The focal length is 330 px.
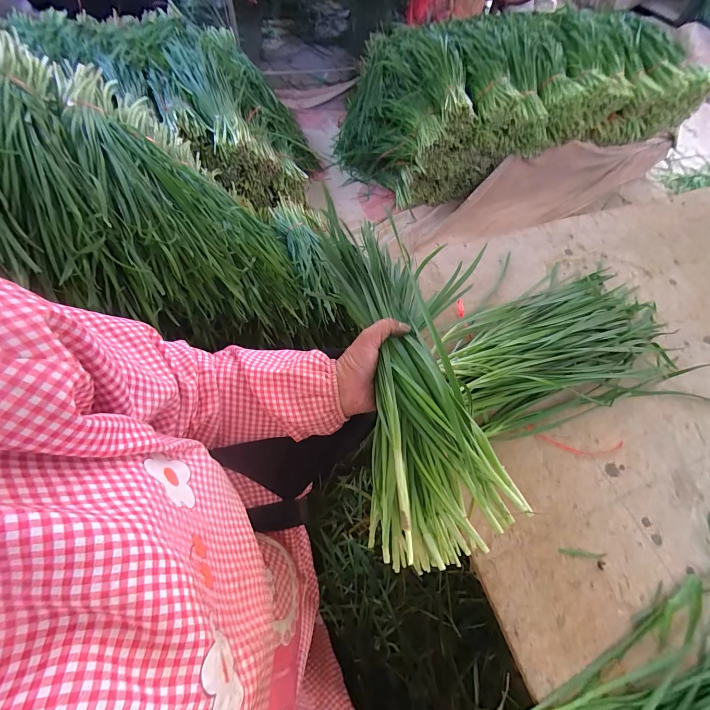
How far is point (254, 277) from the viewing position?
0.663 metres

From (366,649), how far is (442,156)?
125.7 cm

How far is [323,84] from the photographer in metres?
1.488

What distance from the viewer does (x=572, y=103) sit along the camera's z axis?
98.6 cm

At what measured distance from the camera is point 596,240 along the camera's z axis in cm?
62.6

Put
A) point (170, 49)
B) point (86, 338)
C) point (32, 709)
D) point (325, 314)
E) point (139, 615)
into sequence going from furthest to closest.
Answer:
point (170, 49) → point (325, 314) → point (86, 338) → point (139, 615) → point (32, 709)

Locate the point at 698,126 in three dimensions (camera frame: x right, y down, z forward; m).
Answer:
(1.634, -1.086, 1.558)

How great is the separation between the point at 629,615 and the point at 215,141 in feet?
3.907

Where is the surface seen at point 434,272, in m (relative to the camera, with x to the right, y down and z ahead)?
(0.137, -0.142, 0.563)

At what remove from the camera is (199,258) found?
22.68 inches

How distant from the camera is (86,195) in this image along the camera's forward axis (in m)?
0.499

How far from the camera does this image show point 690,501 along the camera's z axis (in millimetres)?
411

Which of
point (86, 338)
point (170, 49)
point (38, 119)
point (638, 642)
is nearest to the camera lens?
point (86, 338)

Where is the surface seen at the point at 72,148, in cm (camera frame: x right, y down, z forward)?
(-45.9, -33.6, 53.3)

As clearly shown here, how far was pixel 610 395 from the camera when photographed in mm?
468

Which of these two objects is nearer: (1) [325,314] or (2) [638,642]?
(2) [638,642]

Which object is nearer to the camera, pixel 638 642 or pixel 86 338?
pixel 86 338

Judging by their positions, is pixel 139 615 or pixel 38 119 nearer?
pixel 139 615

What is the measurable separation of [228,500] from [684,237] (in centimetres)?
89.1

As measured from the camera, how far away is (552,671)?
0.324 metres

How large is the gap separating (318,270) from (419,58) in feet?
2.638

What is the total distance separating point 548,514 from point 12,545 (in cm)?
46.6

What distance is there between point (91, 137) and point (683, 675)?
3.431 ft
